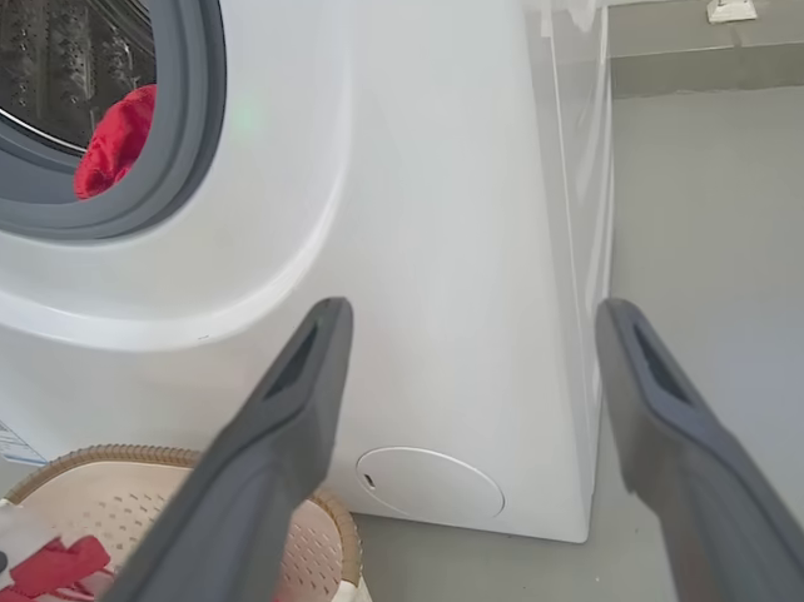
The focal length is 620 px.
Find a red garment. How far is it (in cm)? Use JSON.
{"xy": [118, 140], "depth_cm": 33.4}
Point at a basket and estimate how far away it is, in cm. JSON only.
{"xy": [100, 491], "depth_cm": 42.5}
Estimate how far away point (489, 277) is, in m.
0.27
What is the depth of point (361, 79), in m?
0.23
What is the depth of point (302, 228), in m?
0.30
